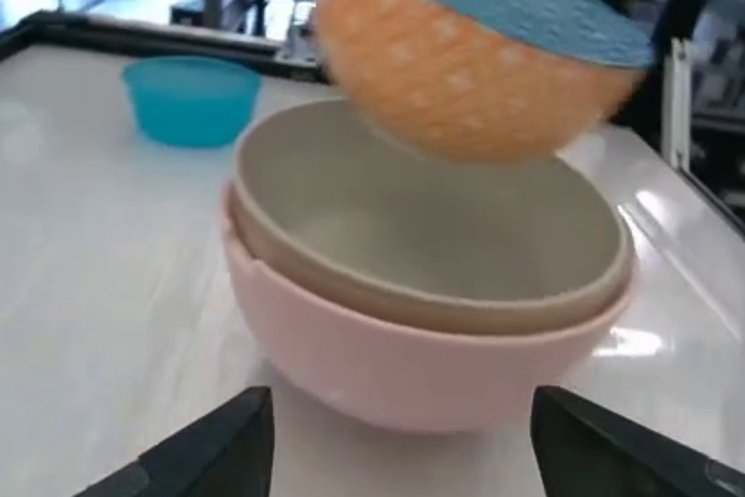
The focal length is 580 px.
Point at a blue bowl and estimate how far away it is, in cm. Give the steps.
Location: (191, 92)
Edge pixels: (130, 97), (253, 106)
Apparent size = √((253 - 130)² + (106 - 97)²) = 123 px
True size ≈ 10.3 cm
Depth = focal length × true size / apparent size = 580 × 10.3 / 123 = 48.6 cm
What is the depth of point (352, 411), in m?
0.235
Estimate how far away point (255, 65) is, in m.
0.683
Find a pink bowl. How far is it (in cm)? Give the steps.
Location: (419, 381)
Edge pixels: (237, 300), (578, 362)
Apparent size = √((578 - 237)² + (362 - 300)²) = 347 px
True size ≈ 13.3 cm
Depth = focal length × true size / apparent size = 580 × 13.3 / 347 = 22.2 cm
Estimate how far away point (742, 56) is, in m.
2.908
